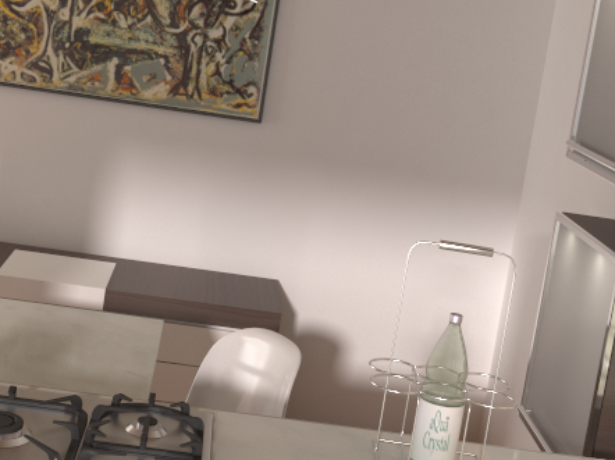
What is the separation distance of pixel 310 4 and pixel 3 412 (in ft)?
9.44

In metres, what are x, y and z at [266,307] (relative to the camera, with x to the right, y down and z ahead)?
(-0.15, 0.29, 4.61)

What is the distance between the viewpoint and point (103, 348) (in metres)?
3.38

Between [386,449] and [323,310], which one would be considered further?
[323,310]

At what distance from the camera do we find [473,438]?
5289mm

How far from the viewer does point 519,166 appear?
16.6 feet

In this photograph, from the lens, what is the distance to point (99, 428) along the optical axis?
94.9 inches

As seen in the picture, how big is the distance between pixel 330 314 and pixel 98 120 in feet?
4.08

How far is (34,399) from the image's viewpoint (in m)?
2.48

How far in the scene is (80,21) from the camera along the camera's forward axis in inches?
190

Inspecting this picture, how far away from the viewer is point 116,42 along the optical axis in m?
4.85

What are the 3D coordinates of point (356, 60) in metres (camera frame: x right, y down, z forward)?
(0.20, -0.68, 4.93)

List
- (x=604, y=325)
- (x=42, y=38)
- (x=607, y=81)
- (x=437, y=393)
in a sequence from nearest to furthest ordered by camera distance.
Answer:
(x=437, y=393)
(x=604, y=325)
(x=607, y=81)
(x=42, y=38)

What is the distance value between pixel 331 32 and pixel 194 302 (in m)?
1.22

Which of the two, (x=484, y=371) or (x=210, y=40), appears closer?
(x=210, y=40)

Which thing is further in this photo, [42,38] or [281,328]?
[281,328]

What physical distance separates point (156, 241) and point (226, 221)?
0.96ft

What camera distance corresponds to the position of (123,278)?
4703 millimetres

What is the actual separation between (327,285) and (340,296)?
0.23 feet

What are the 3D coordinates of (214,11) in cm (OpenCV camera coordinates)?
(-37, -87, 484)

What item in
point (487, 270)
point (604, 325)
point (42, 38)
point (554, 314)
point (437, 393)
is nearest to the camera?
point (437, 393)

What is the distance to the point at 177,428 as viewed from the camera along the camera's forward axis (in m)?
2.47

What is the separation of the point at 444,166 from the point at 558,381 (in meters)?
1.92
